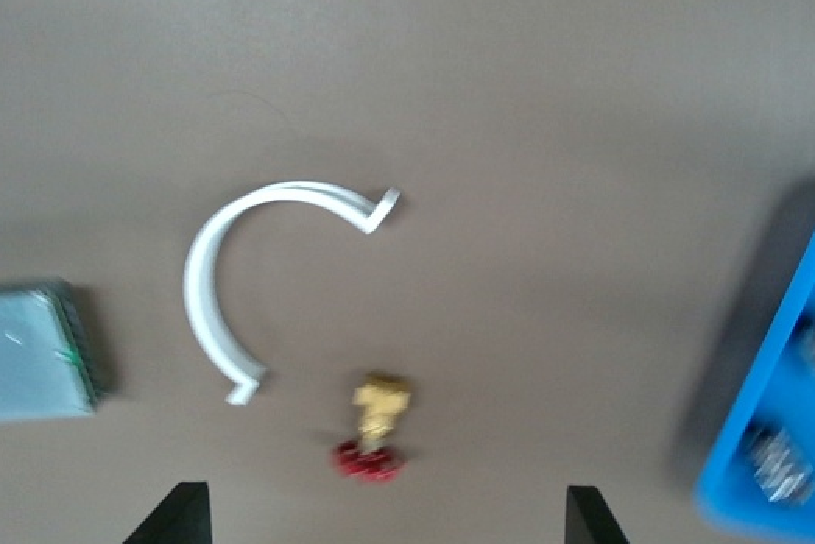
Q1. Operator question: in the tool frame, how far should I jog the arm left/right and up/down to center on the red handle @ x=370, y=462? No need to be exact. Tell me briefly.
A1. Move 0.03 meters to the left and 0.09 meters down.

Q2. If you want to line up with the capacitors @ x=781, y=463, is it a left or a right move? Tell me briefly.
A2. Looks like right.

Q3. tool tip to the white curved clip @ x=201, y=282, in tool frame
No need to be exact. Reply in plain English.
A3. 0.15 meters to the left, 0.04 meters up and 0.27 meters forward, gripper frame.

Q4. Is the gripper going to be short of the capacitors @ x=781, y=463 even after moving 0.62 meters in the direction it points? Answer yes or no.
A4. no

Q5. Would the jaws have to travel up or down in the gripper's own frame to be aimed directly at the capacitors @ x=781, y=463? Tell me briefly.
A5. The gripper should go down.

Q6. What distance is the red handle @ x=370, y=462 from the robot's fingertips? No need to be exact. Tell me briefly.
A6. 0.30 meters away.

